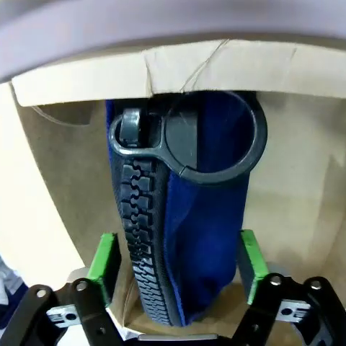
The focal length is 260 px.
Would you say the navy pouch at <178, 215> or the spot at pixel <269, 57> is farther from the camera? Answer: the navy pouch at <178, 215>
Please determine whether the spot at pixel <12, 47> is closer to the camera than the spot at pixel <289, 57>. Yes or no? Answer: no
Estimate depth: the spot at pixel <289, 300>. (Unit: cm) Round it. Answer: roughly 9 cm
